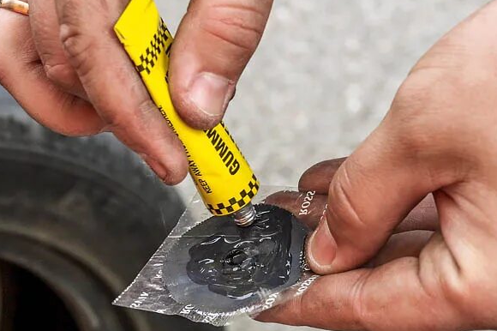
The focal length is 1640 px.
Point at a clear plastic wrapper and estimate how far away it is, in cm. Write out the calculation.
Position in the image: (230, 261)
Edges: (115, 303), (318, 219)
Span in the image = √((318 - 115)² + (303 - 219)²) = 220 px
True span ≈ 6.6 cm
Depth = focal length · true span / span in the image = 1640 · 6.6 / 220 = 49.2 cm
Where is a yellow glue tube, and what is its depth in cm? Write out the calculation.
Position in the image: (199, 144)
Edges: (128, 6), (238, 209)
Span in the image = √((238 - 128)² + (209 - 6)²) = 231 px
True span ≈ 6.4 cm
Depth = focal length · true span / span in the image = 1640 · 6.4 / 231 = 45.4 cm
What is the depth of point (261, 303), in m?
0.476
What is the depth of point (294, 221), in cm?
50.3
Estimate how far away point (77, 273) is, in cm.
58.3
